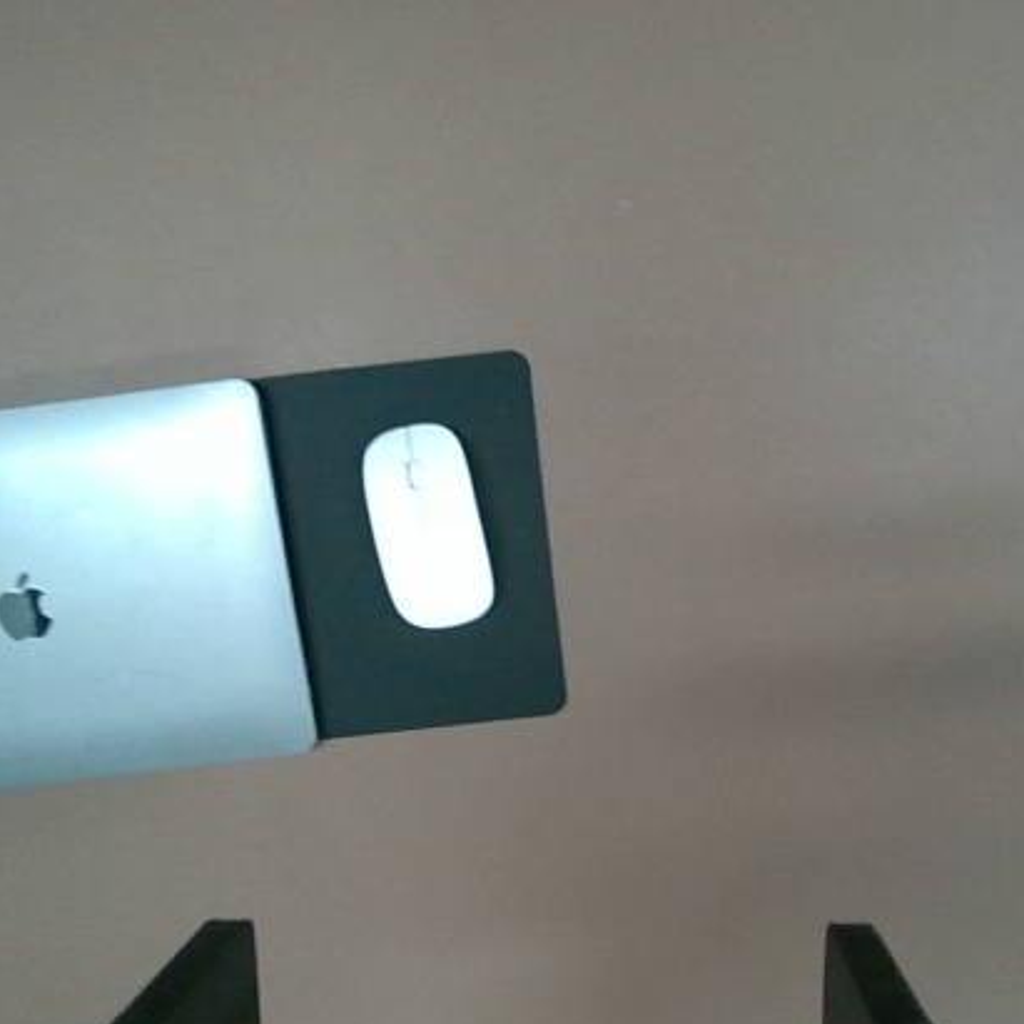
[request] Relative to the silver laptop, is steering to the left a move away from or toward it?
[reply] Toward.
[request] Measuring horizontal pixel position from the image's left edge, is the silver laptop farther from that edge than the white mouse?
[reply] No.
